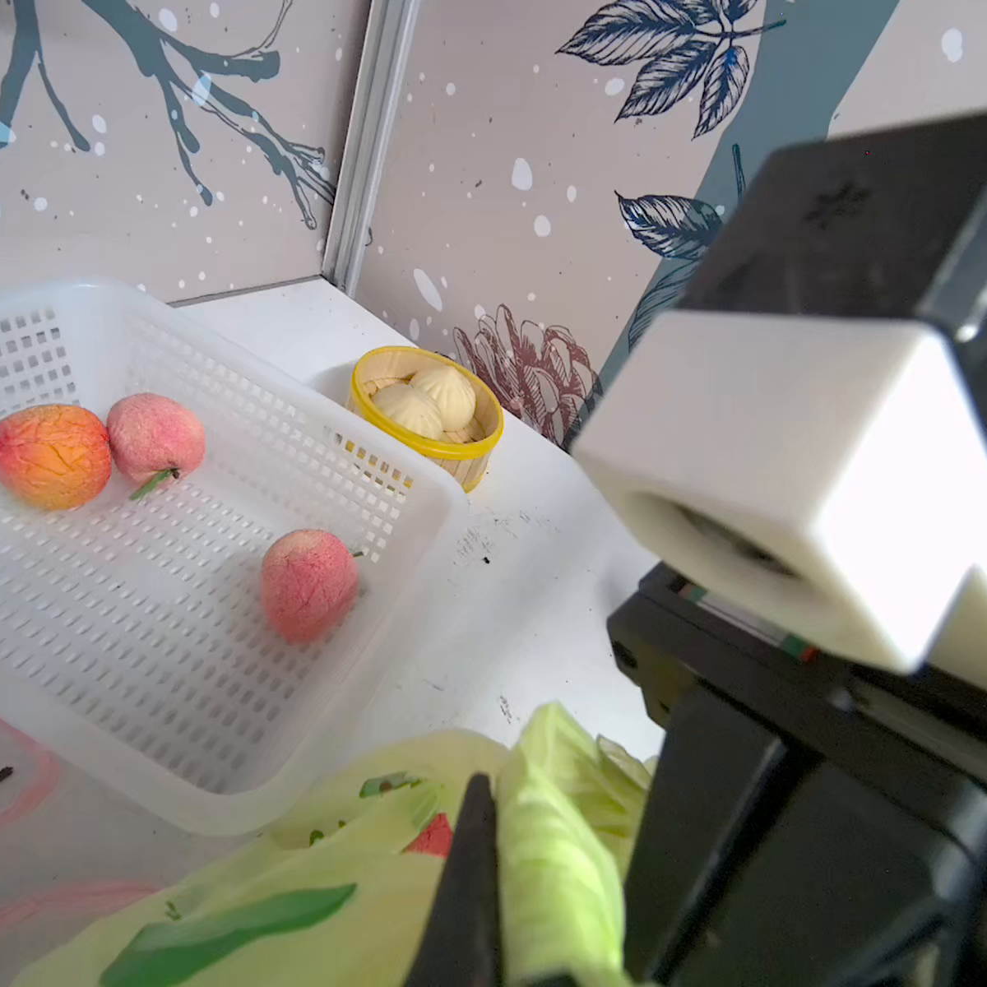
With sorted(objs, key=lambda o: o.x), would the peach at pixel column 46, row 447 appear after or before a detection at the image's centre column? before
If this image were projected onto a see-through screen, is the peach on the right or left for viewers behind the screen? right
In a per-half count of items, which half's total, right or left, does the white basket at pixel column 90, row 614 add to? left
